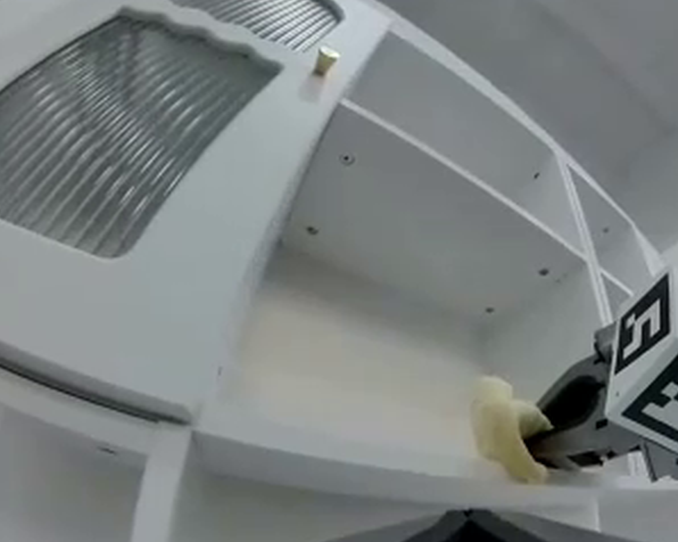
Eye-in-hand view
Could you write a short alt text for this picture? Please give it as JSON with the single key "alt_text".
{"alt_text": "A gripper holding a soft yellowish item against the shelf of an open white cabinet, with a ribbed glass door to the left"}
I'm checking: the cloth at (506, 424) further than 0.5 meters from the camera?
no
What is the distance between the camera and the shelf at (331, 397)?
approximately 0.436 meters
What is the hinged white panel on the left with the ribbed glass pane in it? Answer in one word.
Door
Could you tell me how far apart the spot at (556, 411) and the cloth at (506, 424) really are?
approximately 0.057 meters
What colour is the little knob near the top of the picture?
Gold
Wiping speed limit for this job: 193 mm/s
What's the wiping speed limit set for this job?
The wiping speed limit for this job is 193 mm/s.
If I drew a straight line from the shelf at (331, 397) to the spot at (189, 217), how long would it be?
approximately 0.308 meters
